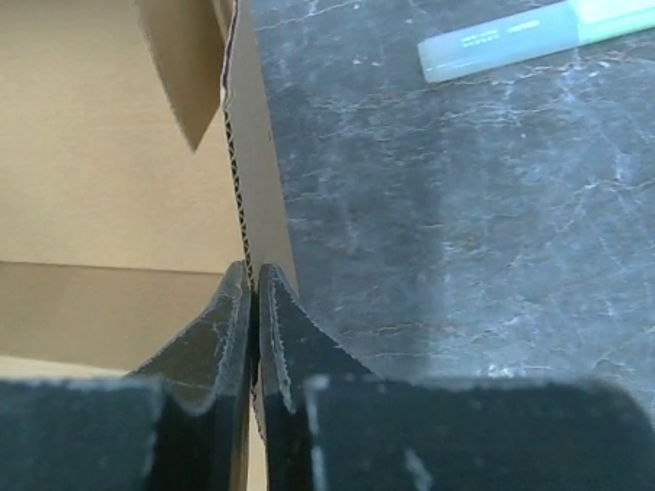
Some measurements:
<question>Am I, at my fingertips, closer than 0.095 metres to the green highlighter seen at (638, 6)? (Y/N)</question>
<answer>N</answer>
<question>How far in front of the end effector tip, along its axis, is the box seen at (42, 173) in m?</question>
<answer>0.107 metres</answer>
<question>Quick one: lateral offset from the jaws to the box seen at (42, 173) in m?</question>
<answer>left: 0.105 metres</answer>
